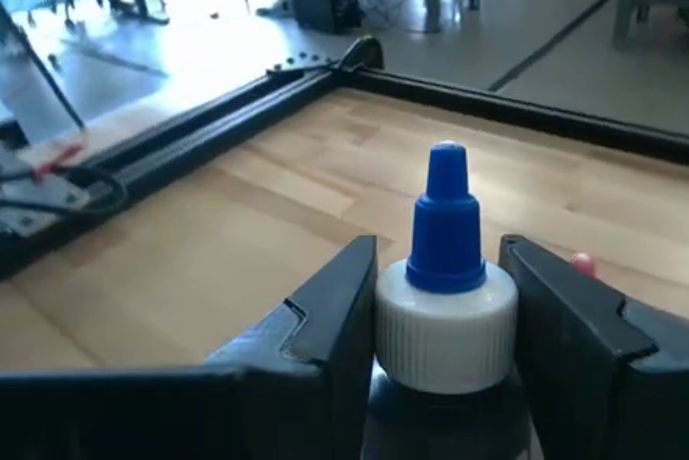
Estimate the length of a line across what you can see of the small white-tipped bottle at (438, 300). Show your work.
Real size ≈ 2.4 cm
Edges: (376, 300), (516, 300)
Size in pixels = 516 - 376 = 140 px
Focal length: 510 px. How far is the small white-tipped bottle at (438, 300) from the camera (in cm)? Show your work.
Depth = focal length · real size / size in pixels = 510 · 2.4 / 140 = 8.7 cm
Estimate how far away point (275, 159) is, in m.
0.442
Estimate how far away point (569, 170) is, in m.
0.393
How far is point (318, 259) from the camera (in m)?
0.329
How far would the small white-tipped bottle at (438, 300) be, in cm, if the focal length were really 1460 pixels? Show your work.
Depth = focal length · real size / size in pixels = 1460 · 2.4 / 140 = 25.0 cm
